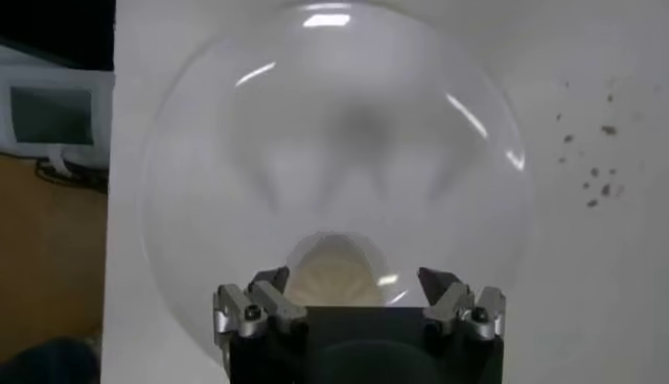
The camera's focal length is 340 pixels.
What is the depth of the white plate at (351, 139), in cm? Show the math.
Actual size ≈ 31.9 cm
Opposite edges: (138, 212), (512, 120)
Size in pixels = √((512 - 138)² + (212 - 120)²) = 385 px
Distance from the camera = focal length × actual size / size in pixels = 340 × 31.9 / 385 = 28.2 cm
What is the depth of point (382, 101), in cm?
29.9
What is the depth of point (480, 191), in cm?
30.4
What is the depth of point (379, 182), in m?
0.30
